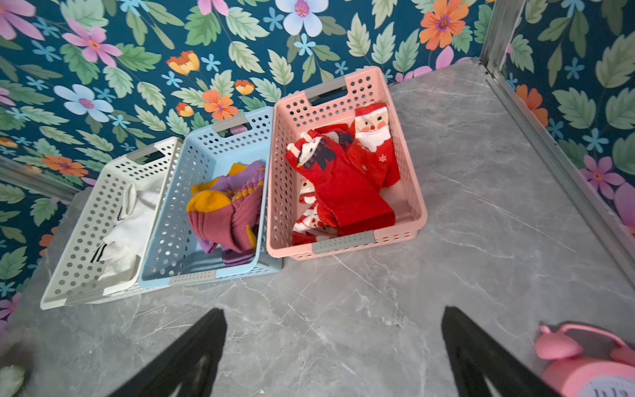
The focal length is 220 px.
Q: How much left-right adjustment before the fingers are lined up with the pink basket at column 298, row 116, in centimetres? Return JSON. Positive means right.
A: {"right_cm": -6.4}
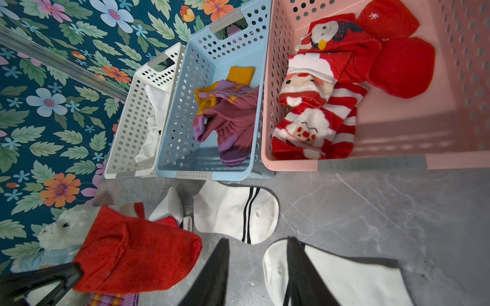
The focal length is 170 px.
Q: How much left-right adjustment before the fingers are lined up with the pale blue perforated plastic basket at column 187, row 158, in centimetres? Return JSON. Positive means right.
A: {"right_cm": -14.0}
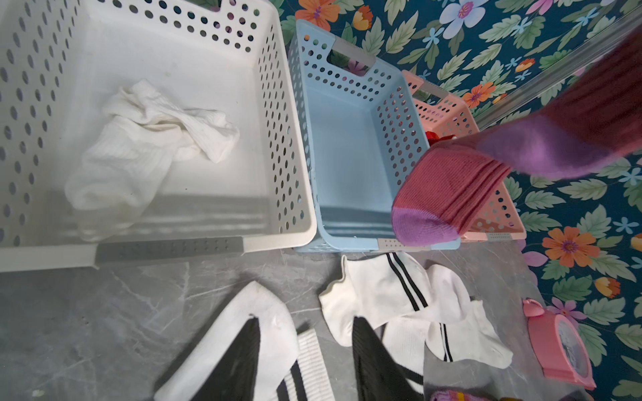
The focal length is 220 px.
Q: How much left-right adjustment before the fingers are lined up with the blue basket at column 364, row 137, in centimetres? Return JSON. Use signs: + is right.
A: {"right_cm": 9.9}
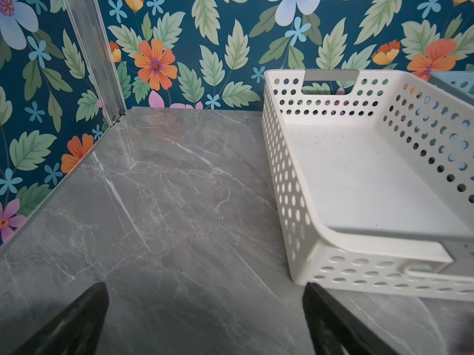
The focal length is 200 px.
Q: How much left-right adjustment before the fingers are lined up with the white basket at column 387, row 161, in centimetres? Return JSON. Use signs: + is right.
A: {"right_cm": 24.8}
